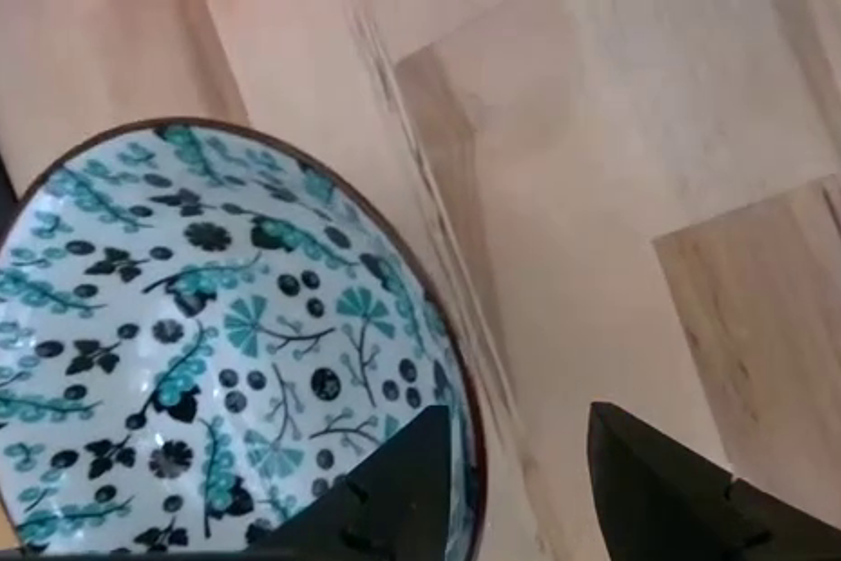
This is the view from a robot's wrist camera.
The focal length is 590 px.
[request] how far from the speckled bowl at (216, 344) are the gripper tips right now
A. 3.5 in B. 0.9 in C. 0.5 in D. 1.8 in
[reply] A
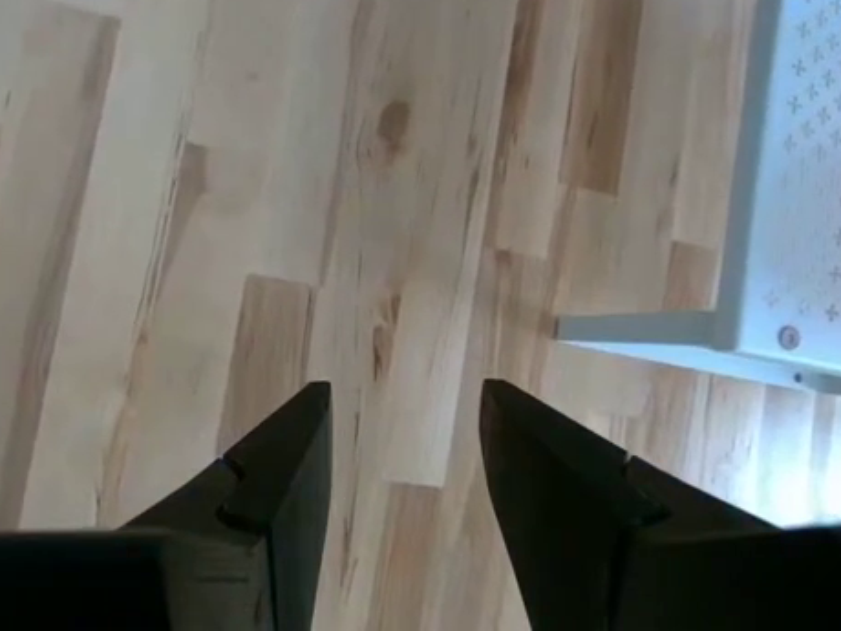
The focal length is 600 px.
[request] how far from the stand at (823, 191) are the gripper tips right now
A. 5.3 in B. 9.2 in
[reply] B
